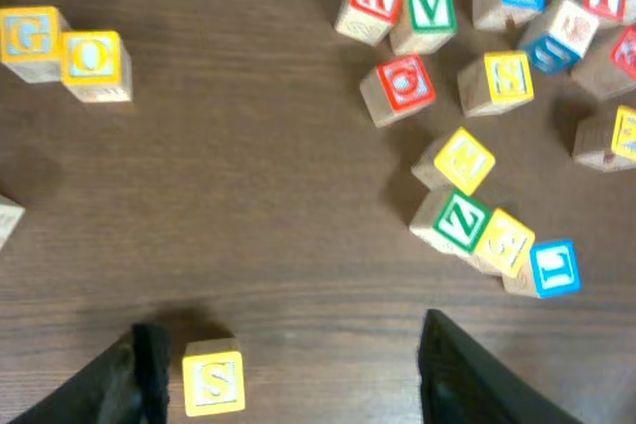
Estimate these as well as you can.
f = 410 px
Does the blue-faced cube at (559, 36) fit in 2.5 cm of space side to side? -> no
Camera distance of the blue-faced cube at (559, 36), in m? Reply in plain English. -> The camera is separated from the blue-faced cube at (559, 36) by 0.265 m.
